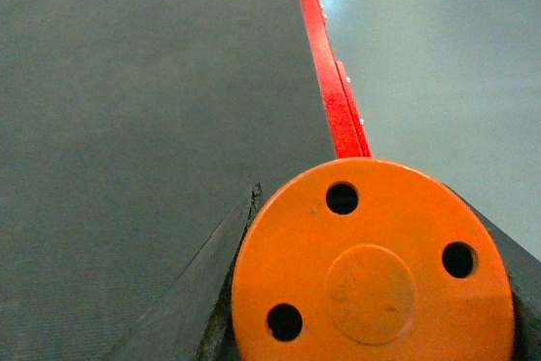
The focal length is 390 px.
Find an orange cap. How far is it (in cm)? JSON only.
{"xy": [365, 263], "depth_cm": 6.6}
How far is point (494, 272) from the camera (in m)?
0.07
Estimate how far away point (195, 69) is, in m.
0.53
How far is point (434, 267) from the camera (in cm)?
6.6
